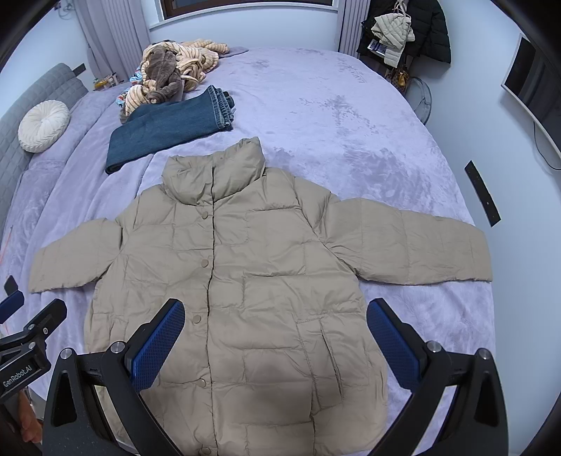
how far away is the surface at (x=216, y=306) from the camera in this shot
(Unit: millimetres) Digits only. 330
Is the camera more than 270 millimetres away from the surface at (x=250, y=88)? Yes
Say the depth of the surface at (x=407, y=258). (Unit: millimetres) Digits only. 360
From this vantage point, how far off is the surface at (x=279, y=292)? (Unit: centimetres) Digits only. 33.8
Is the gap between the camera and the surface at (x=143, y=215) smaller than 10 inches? No
